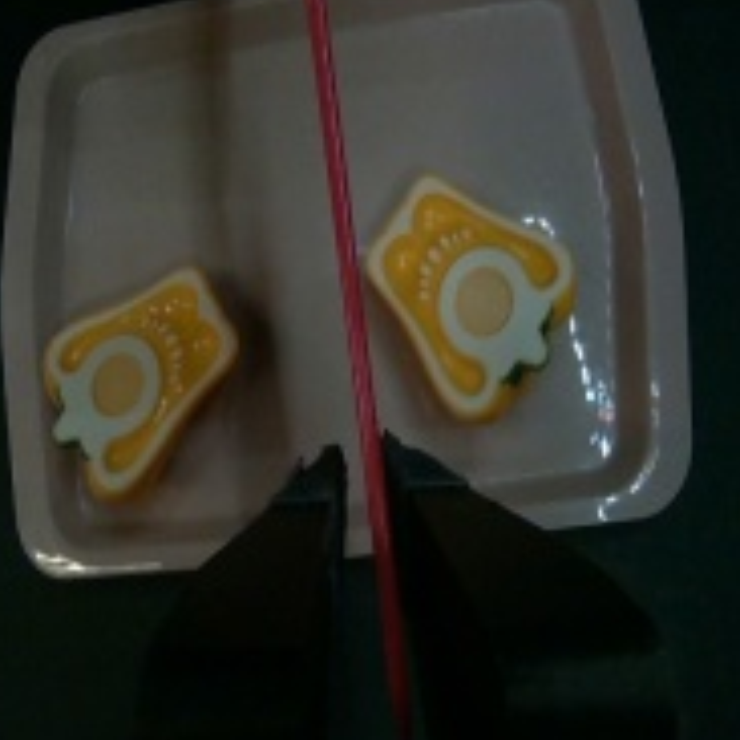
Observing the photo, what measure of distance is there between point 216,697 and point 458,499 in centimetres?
5.3

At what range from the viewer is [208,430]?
214mm

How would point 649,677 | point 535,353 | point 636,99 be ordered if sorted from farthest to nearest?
point 636,99
point 535,353
point 649,677

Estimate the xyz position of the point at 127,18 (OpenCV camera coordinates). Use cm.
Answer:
(-9.0, -9.8, 23.3)

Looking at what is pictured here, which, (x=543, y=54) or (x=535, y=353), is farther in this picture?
(x=543, y=54)

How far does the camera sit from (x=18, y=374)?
0.210m

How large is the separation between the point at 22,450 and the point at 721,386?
0.768 ft

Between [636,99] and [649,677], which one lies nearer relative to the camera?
[649,677]

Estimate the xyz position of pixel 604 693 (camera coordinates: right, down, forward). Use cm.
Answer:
(2.6, 2.7, 7.2)

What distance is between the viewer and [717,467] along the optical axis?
213 millimetres

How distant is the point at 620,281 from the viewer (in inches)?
8.63

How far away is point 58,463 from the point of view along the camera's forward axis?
0.208 m

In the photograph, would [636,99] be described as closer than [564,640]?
No

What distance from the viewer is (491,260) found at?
204 mm

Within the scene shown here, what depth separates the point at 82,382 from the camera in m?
0.204

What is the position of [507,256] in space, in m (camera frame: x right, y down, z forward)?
(0.043, -0.027, 0.203)

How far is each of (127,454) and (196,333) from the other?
37 mm

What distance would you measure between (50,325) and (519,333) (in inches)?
6.24

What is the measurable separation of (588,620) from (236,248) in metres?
0.174

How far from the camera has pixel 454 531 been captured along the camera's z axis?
0.099 meters

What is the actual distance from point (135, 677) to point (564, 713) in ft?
0.572

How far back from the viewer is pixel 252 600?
84mm

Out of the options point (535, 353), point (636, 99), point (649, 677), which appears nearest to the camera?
point (649, 677)
